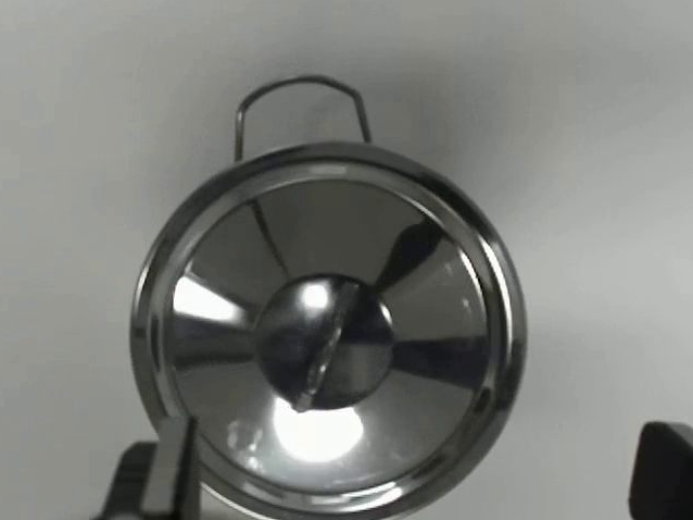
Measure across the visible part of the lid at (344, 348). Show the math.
Actual span: about 10.1 cm
Edges: (183, 201), (474, 467)
Span in the image = sqrt((474 - 183)^2 + (467 - 201)^2) = 394 px
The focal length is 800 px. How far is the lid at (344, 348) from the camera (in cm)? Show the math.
Depth = focal length * actual span / span in the image = 800 * 10.1 / 394 = 20.5 cm
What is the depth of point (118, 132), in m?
0.27
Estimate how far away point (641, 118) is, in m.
0.26
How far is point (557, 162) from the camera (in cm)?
26.1
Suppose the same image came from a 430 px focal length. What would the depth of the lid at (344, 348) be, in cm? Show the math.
Depth = focal length * actual span / span in the image = 430 * 10.1 / 394 = 11.0 cm
